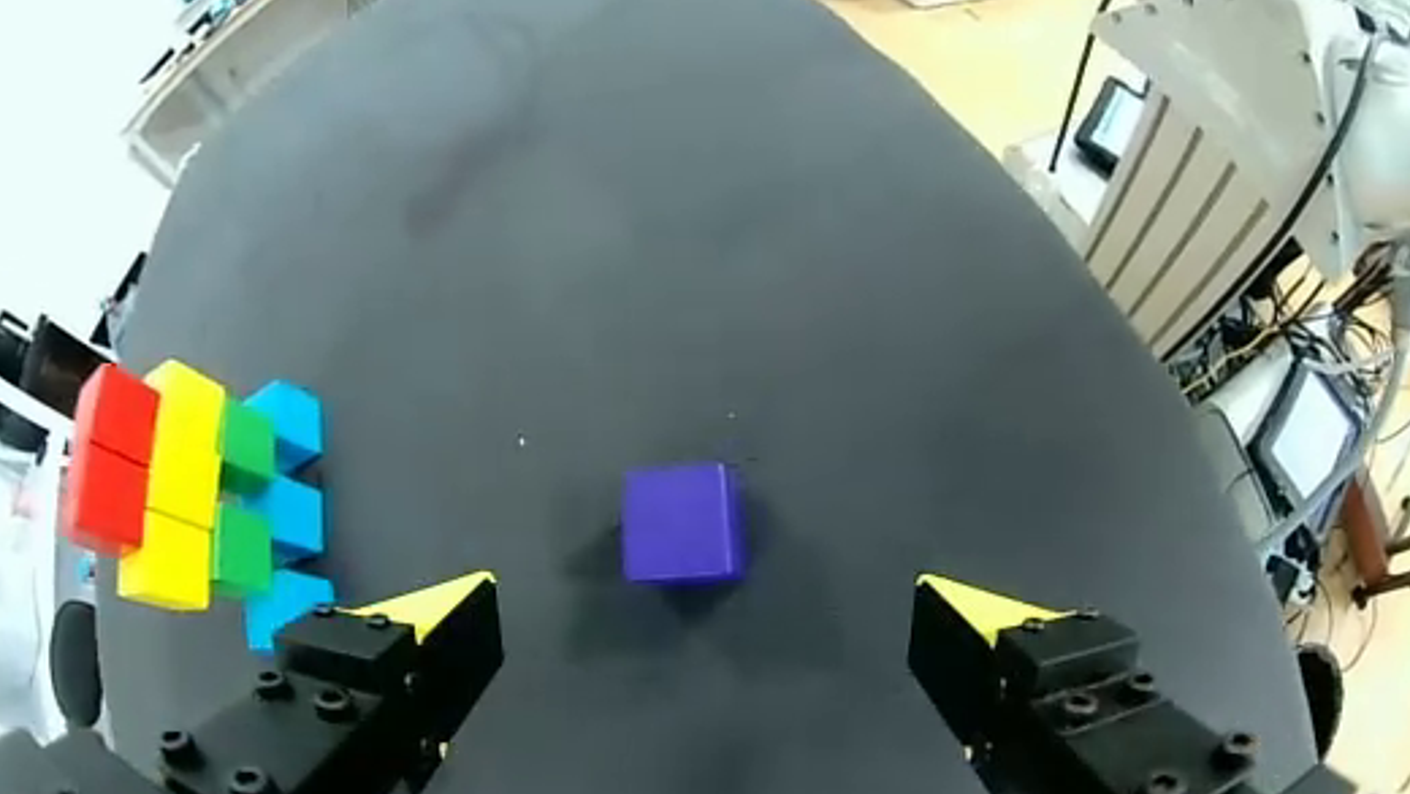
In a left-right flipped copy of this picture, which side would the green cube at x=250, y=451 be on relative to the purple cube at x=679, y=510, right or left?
Right.
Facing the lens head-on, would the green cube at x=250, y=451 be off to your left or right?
Right.
